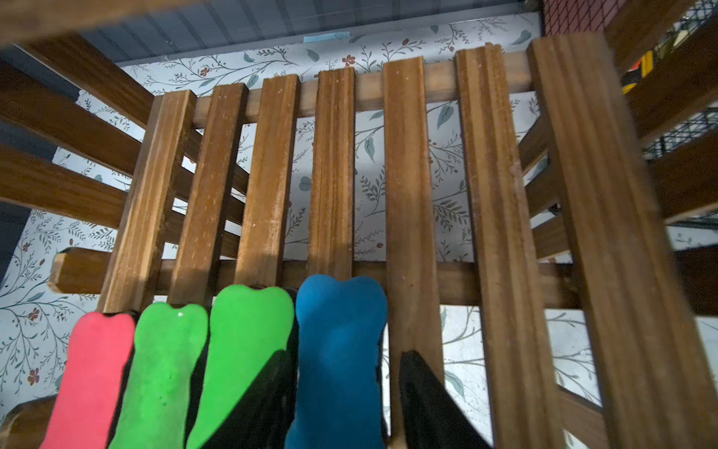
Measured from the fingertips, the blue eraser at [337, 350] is 0.6 cm away.
